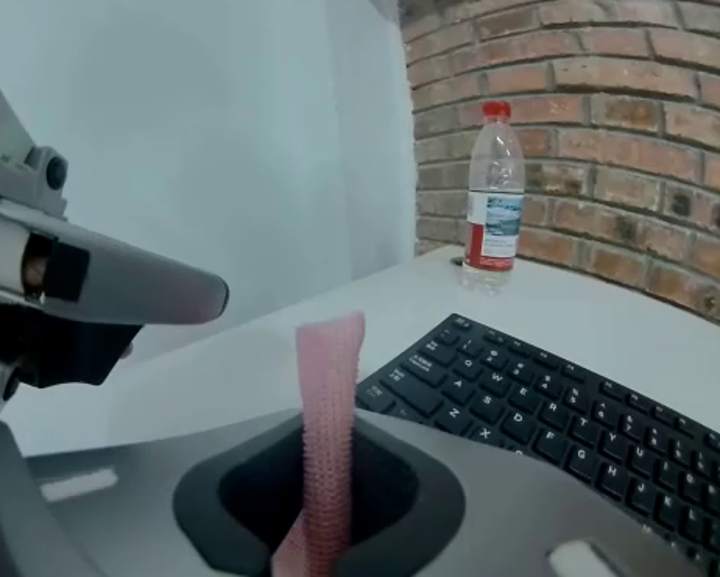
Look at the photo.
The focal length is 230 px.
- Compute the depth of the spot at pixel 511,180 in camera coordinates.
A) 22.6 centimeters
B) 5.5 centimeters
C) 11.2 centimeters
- A)
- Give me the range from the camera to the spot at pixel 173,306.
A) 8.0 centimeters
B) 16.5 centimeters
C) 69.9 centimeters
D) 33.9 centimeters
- A)
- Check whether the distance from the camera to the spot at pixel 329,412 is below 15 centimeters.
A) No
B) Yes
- B)
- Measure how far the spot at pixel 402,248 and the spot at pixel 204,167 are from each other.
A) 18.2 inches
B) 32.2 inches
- A)
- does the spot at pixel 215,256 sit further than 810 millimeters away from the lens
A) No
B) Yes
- A)
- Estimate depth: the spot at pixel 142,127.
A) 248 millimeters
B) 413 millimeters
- A)
